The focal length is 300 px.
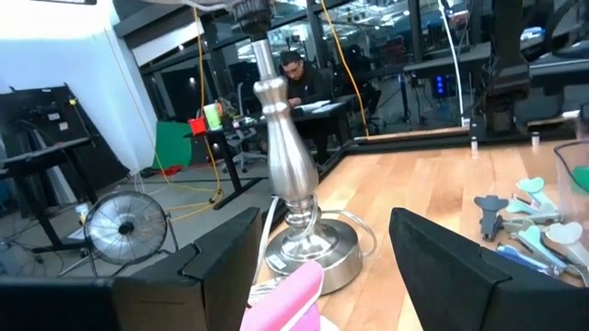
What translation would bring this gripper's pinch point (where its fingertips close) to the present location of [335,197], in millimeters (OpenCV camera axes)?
(66, 38, 485)

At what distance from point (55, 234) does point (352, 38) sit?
374.0 cm

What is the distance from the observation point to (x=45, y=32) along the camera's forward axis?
376.1 centimetres

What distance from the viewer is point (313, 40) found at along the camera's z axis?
340.8cm

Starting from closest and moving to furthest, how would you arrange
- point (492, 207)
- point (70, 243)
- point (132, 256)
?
point (492, 207) → point (132, 256) → point (70, 243)

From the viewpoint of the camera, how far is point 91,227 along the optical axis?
2.136 meters

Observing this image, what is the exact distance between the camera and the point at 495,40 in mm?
571

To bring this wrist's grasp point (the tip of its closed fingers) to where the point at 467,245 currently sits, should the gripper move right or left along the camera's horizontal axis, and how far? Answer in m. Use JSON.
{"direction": "right", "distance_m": 0.033}

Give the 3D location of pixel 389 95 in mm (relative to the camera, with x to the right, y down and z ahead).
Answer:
(1065, -847, 3422)

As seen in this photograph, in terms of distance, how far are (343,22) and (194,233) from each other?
285.1 cm

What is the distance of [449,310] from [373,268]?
1.044 ft

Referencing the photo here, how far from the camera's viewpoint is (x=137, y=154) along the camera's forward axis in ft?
15.542

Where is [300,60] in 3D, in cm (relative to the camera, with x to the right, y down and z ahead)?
(3.0, -97.9, 268.4)

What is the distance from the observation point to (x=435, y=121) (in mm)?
3175

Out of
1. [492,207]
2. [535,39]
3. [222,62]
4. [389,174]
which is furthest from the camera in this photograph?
[222,62]

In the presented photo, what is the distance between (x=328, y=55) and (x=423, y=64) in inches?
90.16

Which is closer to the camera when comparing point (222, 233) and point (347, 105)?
point (222, 233)

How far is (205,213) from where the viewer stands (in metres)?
2.916

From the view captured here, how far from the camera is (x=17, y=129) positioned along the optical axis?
8.502 ft

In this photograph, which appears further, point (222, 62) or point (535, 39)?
point (222, 62)

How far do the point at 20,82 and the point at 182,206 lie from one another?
2.558 m

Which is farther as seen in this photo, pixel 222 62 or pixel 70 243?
pixel 222 62

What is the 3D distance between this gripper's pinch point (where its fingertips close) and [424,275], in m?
0.039

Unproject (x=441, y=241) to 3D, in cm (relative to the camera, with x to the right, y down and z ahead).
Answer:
(3.7, 1.9, 7.7)

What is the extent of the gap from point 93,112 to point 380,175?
482.0cm

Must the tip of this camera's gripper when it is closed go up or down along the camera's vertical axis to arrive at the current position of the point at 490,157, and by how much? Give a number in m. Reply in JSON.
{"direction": "up", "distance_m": 0.041}

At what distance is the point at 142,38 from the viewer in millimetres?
4598
